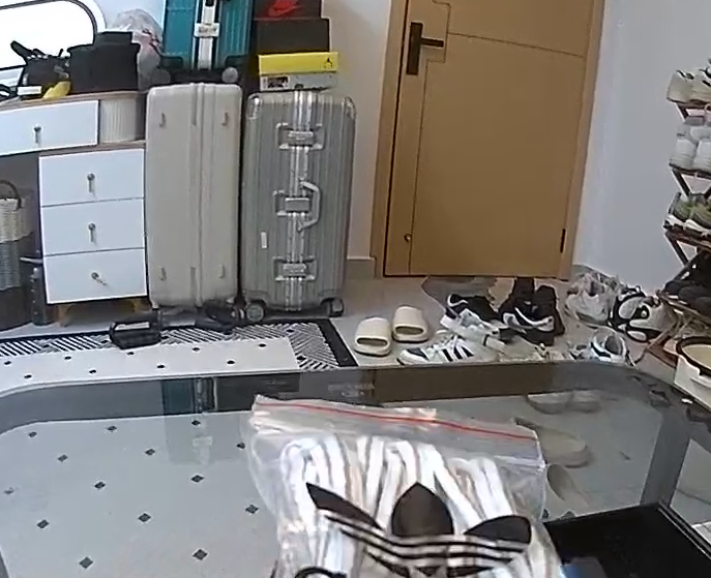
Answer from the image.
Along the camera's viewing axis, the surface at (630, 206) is 2.42 metres out.
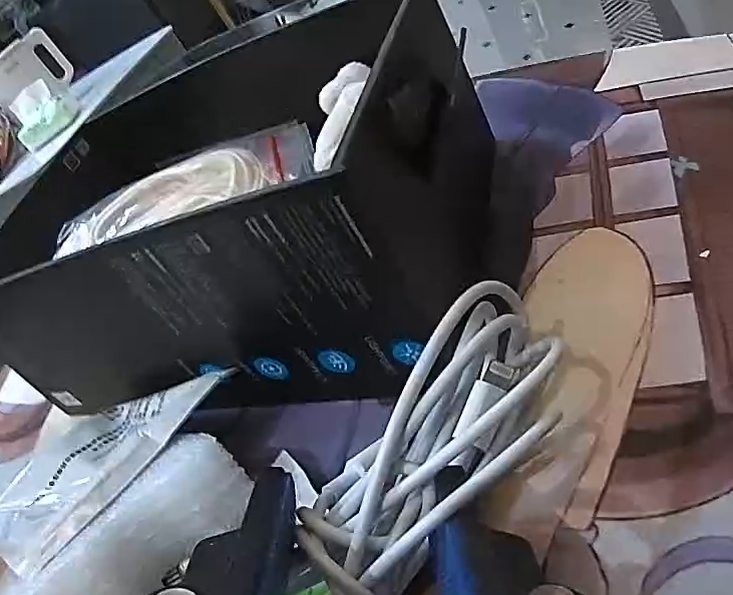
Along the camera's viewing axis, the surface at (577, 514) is 0.13 metres out.
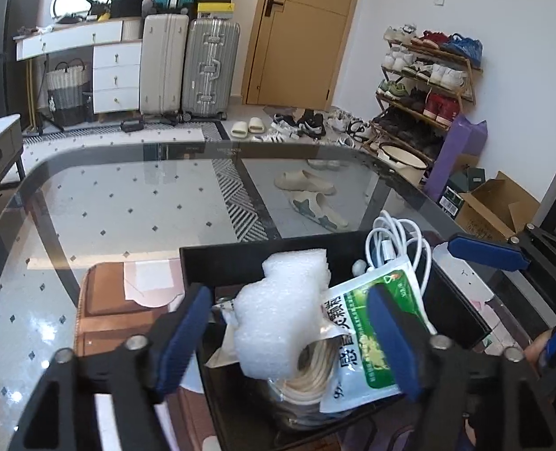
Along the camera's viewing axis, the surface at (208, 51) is 1.51 metres out.
